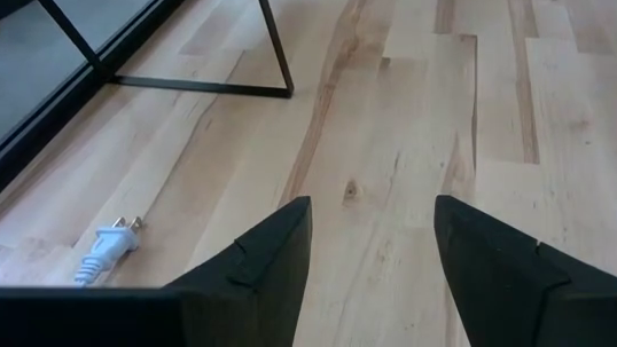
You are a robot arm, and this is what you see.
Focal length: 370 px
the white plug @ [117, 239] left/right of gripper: left
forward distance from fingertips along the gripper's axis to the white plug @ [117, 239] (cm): 10.3
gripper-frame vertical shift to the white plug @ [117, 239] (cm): down: 8.2
